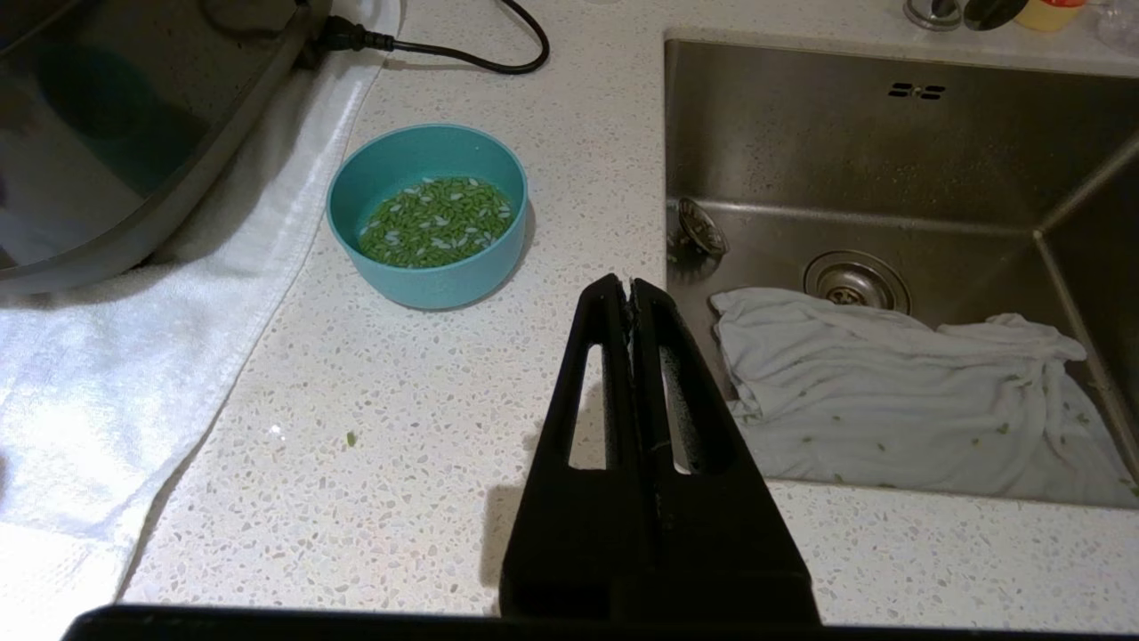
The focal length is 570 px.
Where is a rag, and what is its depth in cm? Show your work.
Location: (907, 400)
Endpoints: (730, 380), (1096, 410)
Size in pixels = sqrt((1096 - 730)^2 + (410 - 380)^2) = 367 px
Actual size: about 36.6 cm
Depth = focal length * actual size / size in pixels = 570 * 36.6 / 367 = 56.8 cm
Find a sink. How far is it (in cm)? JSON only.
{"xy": [898, 160], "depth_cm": 58.9}
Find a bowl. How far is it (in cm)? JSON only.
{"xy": [427, 216], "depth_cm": 36.3}
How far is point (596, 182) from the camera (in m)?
0.404
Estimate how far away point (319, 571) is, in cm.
27.8
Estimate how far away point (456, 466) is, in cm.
30.5
